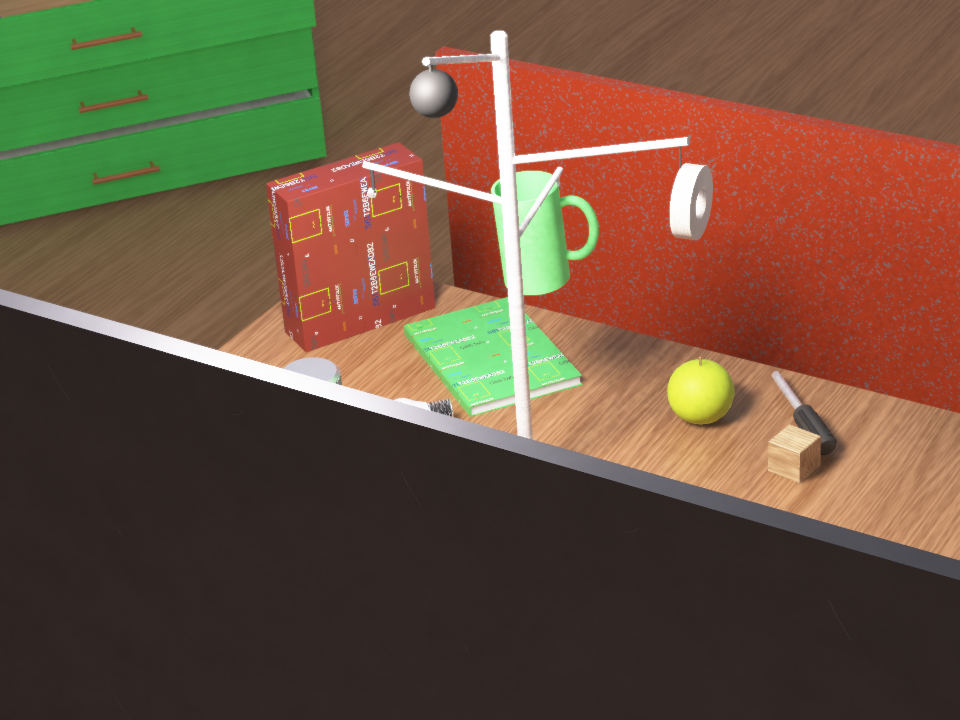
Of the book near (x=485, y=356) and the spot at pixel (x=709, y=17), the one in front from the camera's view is the book near (x=485, y=356).
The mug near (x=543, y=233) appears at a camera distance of 2.32 m.
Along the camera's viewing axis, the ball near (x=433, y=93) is 1.96 m out.
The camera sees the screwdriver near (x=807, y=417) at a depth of 2.41 m.
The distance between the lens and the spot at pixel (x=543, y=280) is 2.34 m.
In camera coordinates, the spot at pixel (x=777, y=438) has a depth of 2.35 m.
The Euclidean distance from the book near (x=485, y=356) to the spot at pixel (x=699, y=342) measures 0.46 m.
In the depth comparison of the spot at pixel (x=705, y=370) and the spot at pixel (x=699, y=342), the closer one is the spot at pixel (x=705, y=370).
